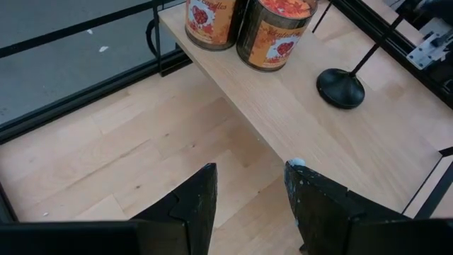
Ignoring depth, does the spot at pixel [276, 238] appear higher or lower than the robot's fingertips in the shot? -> Lower.
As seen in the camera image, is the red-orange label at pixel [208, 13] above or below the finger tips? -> Above.
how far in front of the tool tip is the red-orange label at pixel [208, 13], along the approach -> 0.196 metres.
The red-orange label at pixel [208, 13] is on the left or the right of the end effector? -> Left.
